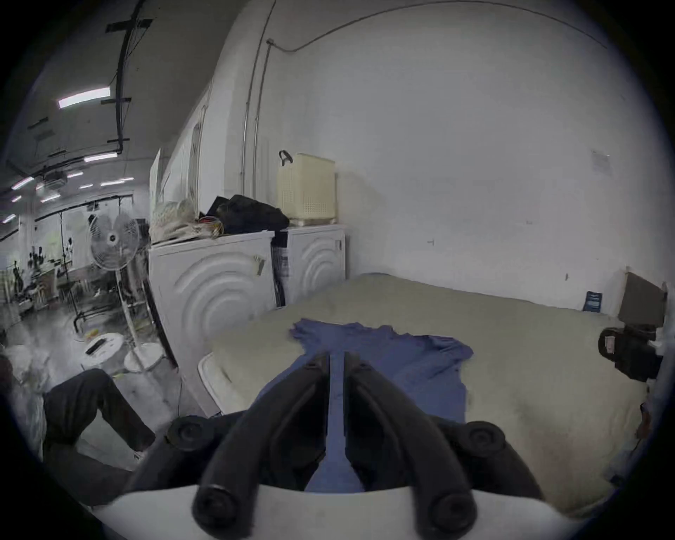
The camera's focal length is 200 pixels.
From where the picture was taken, point (492,268) is about 984 mm away.
Seen from the camera, point (384,123) lies at a depth of 1161 mm.
A string stretched from point (362,203) to point (492,268) would measure 1005 mm.
Between point (282,392) and point (322,338), the nearer to the camera turns out to be point (282,392).
As for point (425,132) and point (362,203), the farther away is point (362,203).
The estimated depth of point (467,253) from the camera is 1071 mm.
